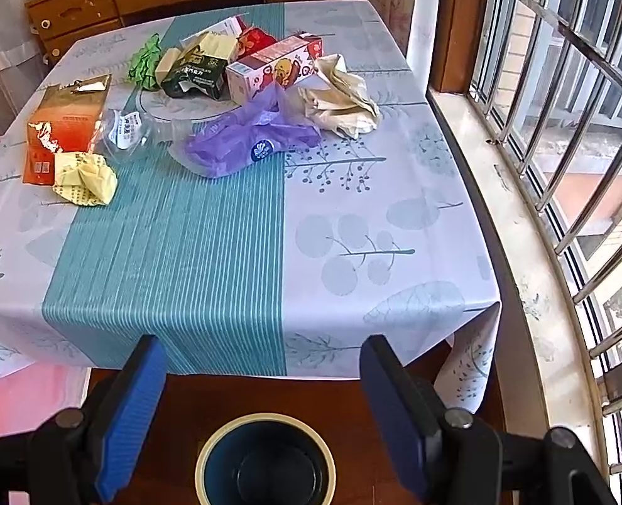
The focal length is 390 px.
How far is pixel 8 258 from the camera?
327 mm

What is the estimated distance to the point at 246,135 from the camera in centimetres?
35.1

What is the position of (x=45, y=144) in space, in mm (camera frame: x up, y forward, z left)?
(134, 379, 325)

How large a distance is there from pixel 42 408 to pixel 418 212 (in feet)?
1.94

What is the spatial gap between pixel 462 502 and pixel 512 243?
799 mm

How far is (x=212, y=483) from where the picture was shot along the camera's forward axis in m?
0.61

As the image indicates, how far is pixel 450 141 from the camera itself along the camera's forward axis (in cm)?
96.8

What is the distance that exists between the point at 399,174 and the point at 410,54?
701mm

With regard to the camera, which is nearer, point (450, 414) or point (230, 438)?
point (450, 414)

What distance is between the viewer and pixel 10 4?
2.764 feet

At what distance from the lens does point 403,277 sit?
0.31 meters

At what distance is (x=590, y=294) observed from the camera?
632 mm

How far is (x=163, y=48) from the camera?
1.864 feet

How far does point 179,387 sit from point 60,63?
80.7 centimetres

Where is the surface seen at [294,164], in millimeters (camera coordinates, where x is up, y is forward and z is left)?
(91, 389, 16)

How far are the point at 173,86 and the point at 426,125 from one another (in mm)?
325

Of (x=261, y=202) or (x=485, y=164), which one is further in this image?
(x=485, y=164)

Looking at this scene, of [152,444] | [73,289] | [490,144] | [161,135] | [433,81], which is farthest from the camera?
[433,81]

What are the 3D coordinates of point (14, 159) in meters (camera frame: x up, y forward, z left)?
(0.135, 0.422, 0.425)

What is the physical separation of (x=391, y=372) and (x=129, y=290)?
0.28 metres

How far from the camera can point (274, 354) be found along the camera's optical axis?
34.6cm

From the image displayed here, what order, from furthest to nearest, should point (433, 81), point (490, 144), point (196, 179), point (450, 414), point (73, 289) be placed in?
point (433, 81)
point (490, 144)
point (196, 179)
point (73, 289)
point (450, 414)
